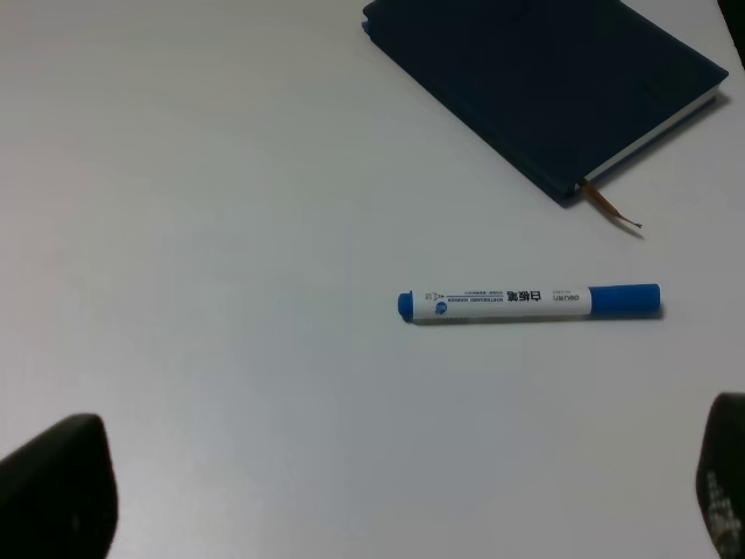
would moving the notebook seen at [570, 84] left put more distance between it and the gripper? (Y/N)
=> N
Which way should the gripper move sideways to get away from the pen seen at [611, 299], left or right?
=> left
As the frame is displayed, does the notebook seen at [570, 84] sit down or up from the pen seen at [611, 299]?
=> up
